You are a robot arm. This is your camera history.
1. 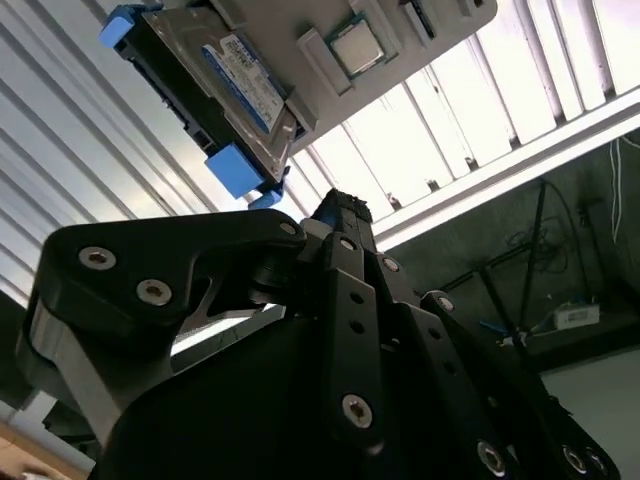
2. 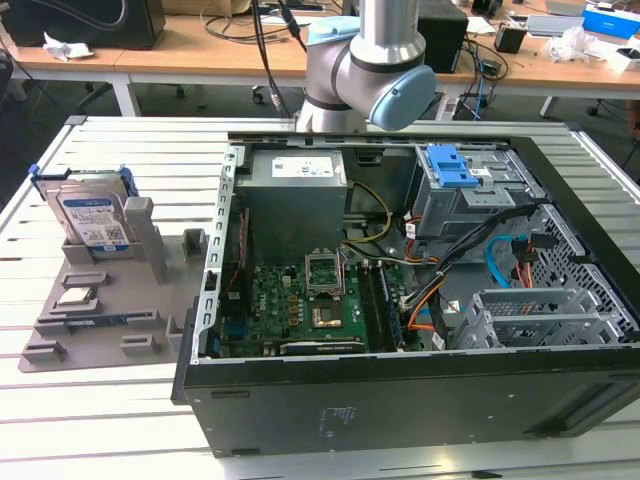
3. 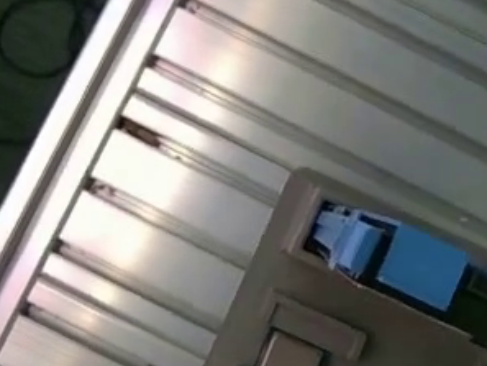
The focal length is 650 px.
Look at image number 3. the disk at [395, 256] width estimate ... 1.0 inches
